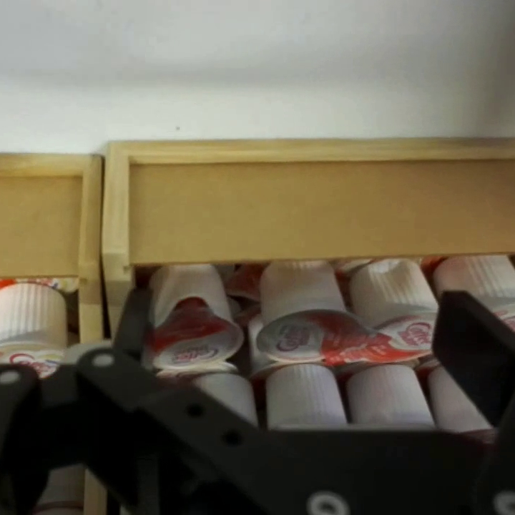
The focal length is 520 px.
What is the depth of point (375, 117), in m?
0.182
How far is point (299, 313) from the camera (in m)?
0.164
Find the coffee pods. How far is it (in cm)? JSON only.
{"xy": [305, 393], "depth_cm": 18.8}
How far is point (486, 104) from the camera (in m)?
0.181
